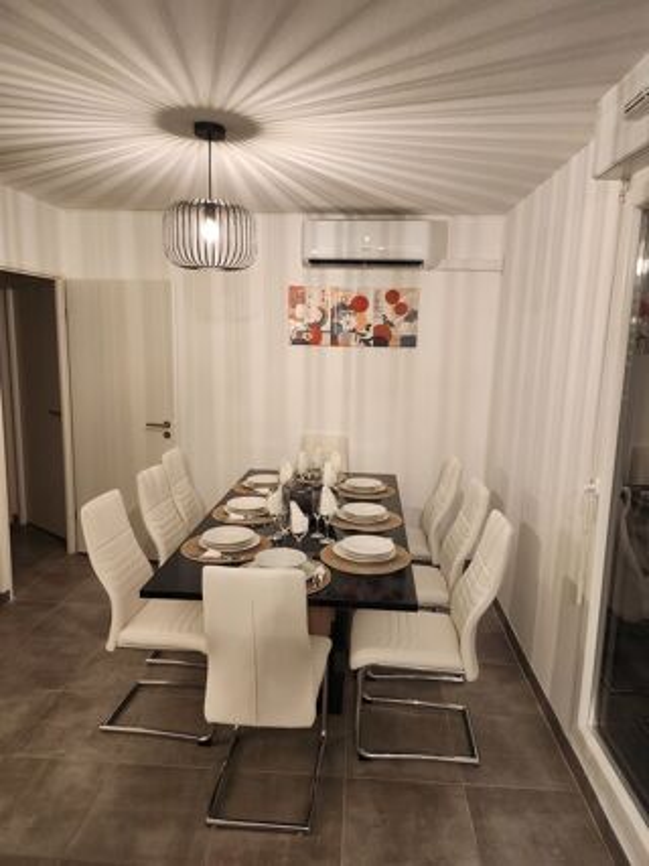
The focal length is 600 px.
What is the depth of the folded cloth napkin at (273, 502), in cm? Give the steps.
Opposite edges: (278, 486), (279, 516)
Real span ≈ 13.8 cm
Span in the image = √((279 - 278)² + (516 - 486)²) = 30 px
Distance = focal length · real span / span in the image = 600 · 13.8 / 30 = 276.0 cm
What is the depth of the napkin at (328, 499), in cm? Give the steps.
Opposite edges: (328, 486), (324, 517)
Real span ≈ 14.2 cm
Span in the image = √((328 - 324)² + (517 - 486)²) = 31 px
Distance = focal length · real span / span in the image = 600 · 14.2 / 31 = 274.8 cm
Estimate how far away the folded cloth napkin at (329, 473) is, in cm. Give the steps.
Opposite edges: (330, 460), (329, 487)
Real span ≈ 14.5 cm
Span in the image = √((330 - 329)² + (487 - 460)²) = 27 px
Distance = focal length · real span / span in the image = 600 · 14.5 / 27 = 322.2 cm
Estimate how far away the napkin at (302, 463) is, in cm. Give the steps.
Opposite edges: (301, 450), (301, 476)
Real span ≈ 15.8 cm
Span in the image = 476 - 450 = 26 px
Distance = focal length · real span / span in the image = 600 · 15.8 / 26 = 364.6 cm
